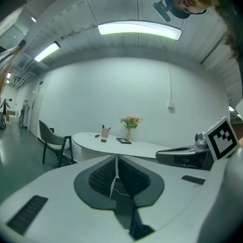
Determine whether the point at column 56, row 90 is located at a distance greater than 3.2m from the camera. nope
How far is the point at column 75, row 126 from me, looking through this camera in meters? Just the number. 1.18
The point at column 56, row 90 from the desk near column 126, row 148, distance in meters? Just the number. 2.18
What is the distance between the camera and the desk near column 126, row 148 in meters? Just the number. 0.58
